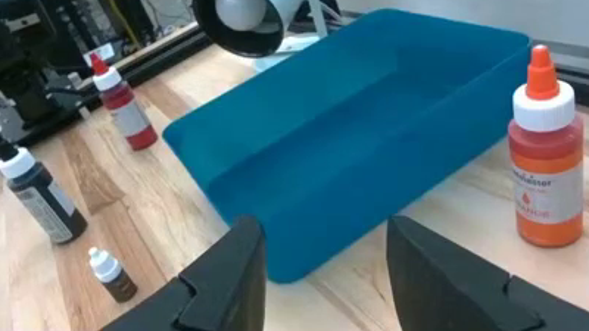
Tell me which of the blue rectangular tray at (330,140) and the orange-capped food coloring bottle at (547,128) sits nearer to the lens. the orange-capped food coloring bottle
The blue rectangular tray at (330,140) — how wide is it in reality in centimeters? Roughly is fine. 26 cm
